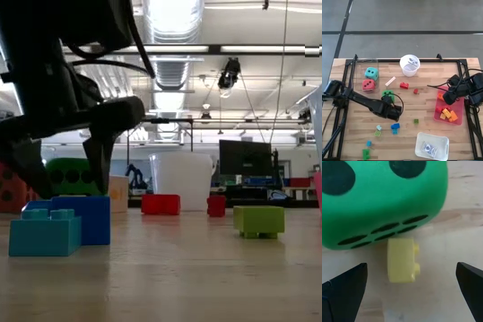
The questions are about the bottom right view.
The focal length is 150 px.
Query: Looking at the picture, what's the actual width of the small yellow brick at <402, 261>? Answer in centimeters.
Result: 2.0 cm
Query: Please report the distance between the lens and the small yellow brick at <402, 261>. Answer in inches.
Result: 4.2 in
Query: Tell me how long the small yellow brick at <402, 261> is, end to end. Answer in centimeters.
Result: 3.3 cm
